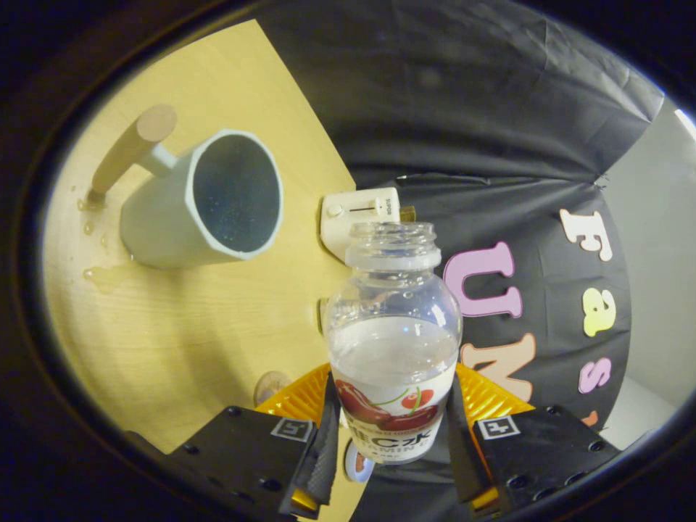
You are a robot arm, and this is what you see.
Looking at this photo, what's the depth of the spot at 498,135 in cm? Digits only. -> 68.8
State how much farther from the camera the spot at 554,228 is than the spot at 204,321. [cm] Digits only. -> 59.2
how far apart the spot at 498,135 and the spot at 282,403
[cm] Digits only. -> 108.3
